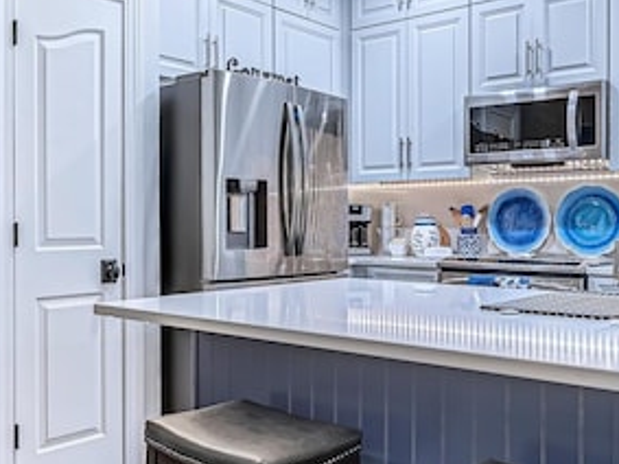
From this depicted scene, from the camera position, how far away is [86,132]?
121 inches

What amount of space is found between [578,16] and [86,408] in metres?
3.04

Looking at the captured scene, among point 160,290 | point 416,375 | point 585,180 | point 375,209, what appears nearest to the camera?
point 416,375

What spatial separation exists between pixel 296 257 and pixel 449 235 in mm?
1314

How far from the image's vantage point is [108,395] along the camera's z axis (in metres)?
3.12

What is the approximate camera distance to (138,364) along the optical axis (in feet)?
10.7

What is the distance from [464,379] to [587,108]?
8.46 feet

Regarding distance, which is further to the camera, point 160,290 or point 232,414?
point 160,290

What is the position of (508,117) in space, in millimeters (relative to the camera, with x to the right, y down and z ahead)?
(1099, -629, 4016)

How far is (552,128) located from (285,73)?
1.56m

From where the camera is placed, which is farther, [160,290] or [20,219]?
[160,290]

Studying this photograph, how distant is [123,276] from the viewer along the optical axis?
3.18 meters

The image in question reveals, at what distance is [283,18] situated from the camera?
4373 mm

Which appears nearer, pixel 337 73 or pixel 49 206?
pixel 49 206

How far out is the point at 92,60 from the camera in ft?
10.2

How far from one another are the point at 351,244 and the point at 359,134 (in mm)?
725

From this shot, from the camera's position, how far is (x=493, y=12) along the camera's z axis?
162 inches

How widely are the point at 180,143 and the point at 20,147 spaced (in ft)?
2.43

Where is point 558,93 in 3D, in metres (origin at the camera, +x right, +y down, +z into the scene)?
(1.31, -0.72, 3.81)

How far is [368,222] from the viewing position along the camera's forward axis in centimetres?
491

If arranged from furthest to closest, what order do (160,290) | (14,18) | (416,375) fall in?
(160,290) → (14,18) → (416,375)

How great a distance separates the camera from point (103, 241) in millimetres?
3113

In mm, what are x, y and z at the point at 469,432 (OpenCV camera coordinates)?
(347, 433, 1563)
